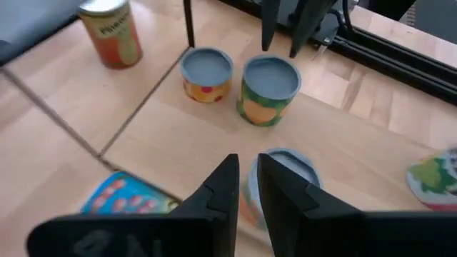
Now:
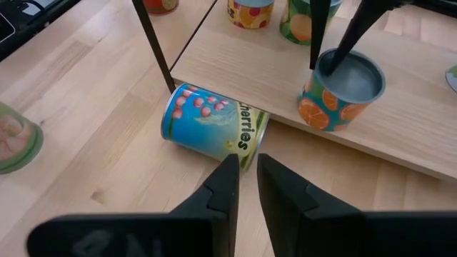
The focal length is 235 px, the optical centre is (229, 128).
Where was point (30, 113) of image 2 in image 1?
out of view
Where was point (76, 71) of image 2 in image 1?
[12, 133]
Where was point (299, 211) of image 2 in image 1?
on the gripper
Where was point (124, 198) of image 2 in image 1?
out of view
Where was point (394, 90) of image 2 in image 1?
[349, 186]
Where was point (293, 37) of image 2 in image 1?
[248, 118]
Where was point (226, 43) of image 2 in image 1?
[174, 119]
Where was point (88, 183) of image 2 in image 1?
out of view
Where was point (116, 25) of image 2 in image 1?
[68, 79]
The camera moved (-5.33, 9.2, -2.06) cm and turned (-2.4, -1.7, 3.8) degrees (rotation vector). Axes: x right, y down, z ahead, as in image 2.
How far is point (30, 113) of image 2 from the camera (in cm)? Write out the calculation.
Same point in image 1: out of view, so can't triangulate
Depth ≈ 28.8 cm
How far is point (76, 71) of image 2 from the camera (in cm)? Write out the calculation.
Same point in image 1: (12, 133)
Lens distortion: small
With the camera's turn undone = (12, 133) rotated by (2.4, 1.7, -3.8) degrees = (25, 137)
Disparity in y = 137 - 71 = 66 px
Pixels from centre = 137 - 128 = 9 px
Depth = (focal length × move down - pixels from centre × move ahead) / disparity = (235 × 9.2 - 9 × (-2.06)) / 66 = (2162 - (-18.54)) / 66 = 2180.54 / 66 = 33.0 cm
